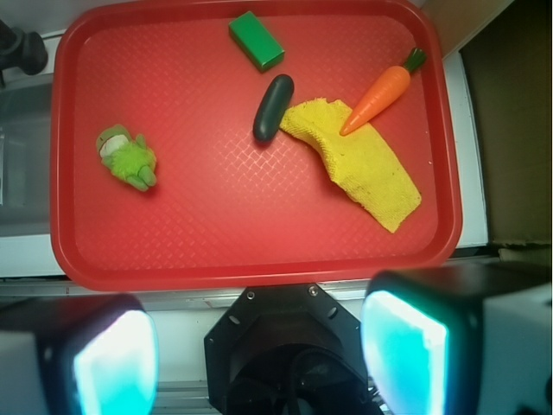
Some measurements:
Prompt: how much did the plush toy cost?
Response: i can't tell what the plush toy cost from a photo.

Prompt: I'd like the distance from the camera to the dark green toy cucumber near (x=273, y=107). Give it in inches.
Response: 10.9 inches from the camera.

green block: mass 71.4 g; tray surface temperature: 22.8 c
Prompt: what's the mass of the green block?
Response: the green block's mass is 71.4 g.

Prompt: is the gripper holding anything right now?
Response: no, the gripper isn't holding anything.

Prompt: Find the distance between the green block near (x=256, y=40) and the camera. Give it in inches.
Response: Its depth is about 11.4 inches.

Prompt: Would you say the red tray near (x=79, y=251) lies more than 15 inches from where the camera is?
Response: No.

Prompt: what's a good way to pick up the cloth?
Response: pinch a raised fold or an edge of the cloth and lift slowly, moving anything resting on it first.

